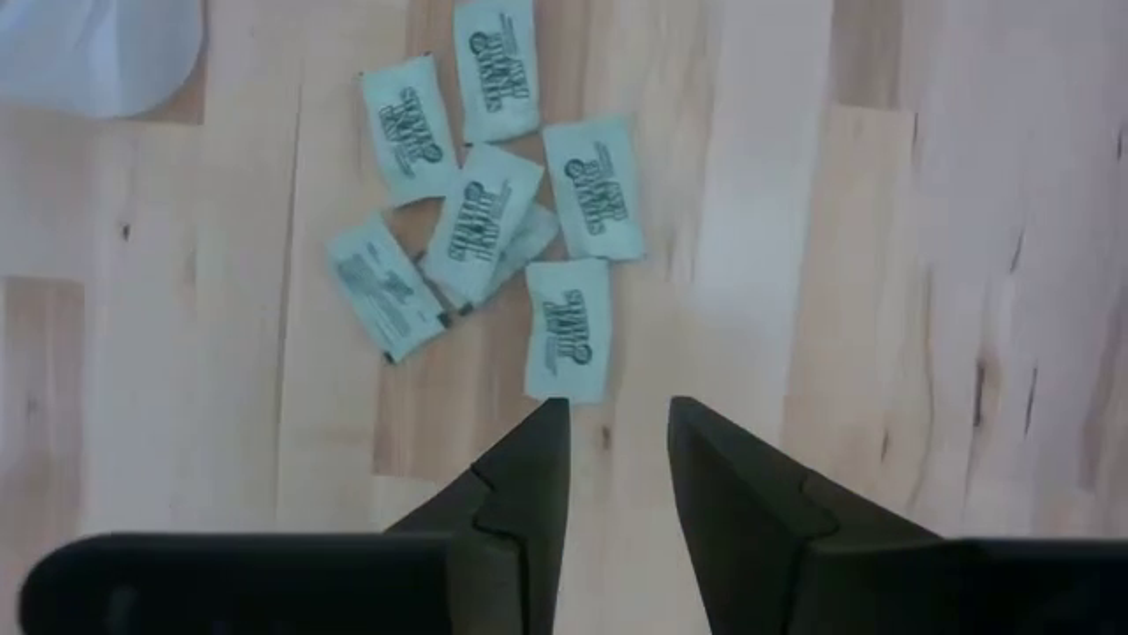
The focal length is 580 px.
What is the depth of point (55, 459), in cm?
26.1
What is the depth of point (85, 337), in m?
0.259
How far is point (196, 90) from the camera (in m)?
0.252
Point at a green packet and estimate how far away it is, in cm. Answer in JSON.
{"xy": [593, 170], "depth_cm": 24.3}
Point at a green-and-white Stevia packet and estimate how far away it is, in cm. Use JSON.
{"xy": [496, 29], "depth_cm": 24.2}
